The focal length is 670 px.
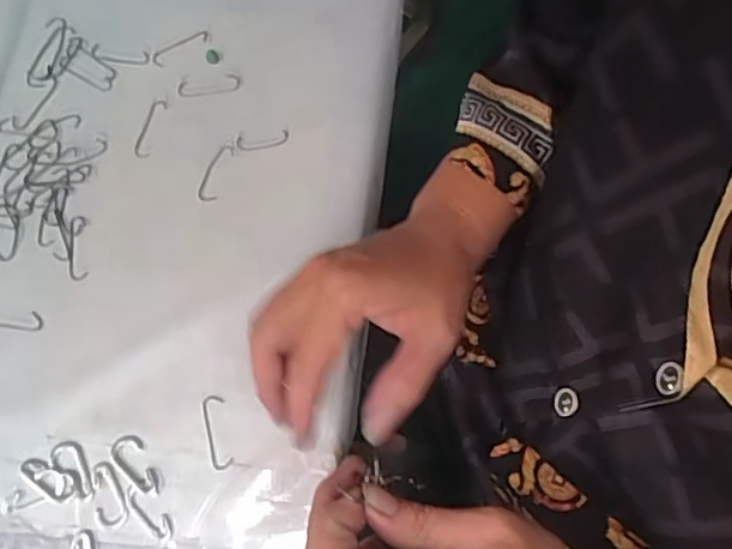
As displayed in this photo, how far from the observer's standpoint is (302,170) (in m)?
0.439

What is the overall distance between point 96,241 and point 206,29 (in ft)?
0.552

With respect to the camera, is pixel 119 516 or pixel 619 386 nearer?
pixel 619 386

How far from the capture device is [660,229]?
0.836 feet

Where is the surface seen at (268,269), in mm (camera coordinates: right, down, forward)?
(-60, -3, 417)

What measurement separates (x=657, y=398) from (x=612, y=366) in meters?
0.023

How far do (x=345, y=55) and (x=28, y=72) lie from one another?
0.714 ft

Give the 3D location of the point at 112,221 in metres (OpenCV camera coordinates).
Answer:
(-0.162, -0.034, 0.430)

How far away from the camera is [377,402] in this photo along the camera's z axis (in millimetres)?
290

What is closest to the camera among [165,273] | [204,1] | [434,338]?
[434,338]

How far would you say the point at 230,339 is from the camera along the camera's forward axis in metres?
0.405

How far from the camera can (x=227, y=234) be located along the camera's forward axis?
42.7 cm

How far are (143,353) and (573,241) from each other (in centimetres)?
26.1

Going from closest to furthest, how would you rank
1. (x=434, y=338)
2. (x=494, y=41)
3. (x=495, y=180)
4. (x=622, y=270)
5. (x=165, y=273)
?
(x=622, y=270) → (x=434, y=338) → (x=495, y=180) → (x=165, y=273) → (x=494, y=41)

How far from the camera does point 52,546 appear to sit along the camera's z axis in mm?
377

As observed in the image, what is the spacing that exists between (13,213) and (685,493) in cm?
41.1

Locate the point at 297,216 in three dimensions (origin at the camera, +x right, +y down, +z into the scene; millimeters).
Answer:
(-44, -37, 428)

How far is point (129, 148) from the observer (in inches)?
17.53

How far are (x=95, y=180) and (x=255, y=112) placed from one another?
0.114 metres

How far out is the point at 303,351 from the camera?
30.9cm

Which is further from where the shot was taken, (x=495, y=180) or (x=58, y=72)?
(x=58, y=72)

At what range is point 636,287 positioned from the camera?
267 mm

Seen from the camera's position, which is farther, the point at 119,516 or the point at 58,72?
the point at 58,72
